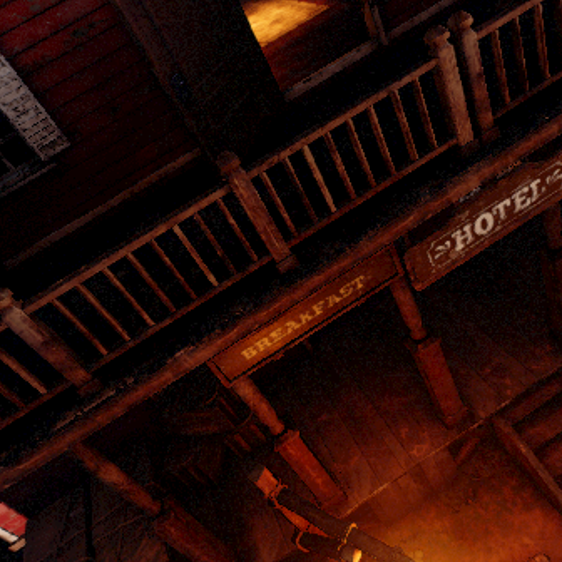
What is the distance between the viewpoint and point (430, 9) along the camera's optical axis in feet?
23.4

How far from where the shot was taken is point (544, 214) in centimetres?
598

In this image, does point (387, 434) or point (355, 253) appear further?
point (387, 434)

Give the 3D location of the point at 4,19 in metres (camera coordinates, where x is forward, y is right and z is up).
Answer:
(5.73, -2.83, 2.70)

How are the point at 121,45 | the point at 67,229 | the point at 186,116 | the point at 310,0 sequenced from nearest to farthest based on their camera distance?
the point at 186,116
the point at 121,45
the point at 67,229
the point at 310,0

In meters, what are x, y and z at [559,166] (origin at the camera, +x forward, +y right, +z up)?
(4.89, 2.64, 1.08)

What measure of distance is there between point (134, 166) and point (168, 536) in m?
4.44

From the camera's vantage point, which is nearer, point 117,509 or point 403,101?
point 403,101

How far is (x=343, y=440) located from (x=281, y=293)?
4007 mm

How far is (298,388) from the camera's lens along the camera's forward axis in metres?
8.80

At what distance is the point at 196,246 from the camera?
5541 millimetres

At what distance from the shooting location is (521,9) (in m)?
4.14

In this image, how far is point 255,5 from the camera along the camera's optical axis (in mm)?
12012

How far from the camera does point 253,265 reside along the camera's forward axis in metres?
4.45

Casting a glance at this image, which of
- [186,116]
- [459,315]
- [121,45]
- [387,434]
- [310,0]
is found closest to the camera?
[186,116]

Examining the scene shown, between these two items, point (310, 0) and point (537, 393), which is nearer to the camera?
point (537, 393)

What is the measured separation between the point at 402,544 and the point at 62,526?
478 centimetres

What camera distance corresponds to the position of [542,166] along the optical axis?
480cm

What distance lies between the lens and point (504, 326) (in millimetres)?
7886

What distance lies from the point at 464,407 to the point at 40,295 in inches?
213

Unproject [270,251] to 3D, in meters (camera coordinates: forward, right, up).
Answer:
(4.43, -0.08, 0.24)

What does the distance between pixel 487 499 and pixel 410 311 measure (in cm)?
327

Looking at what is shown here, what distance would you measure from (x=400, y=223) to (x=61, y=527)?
6568 mm
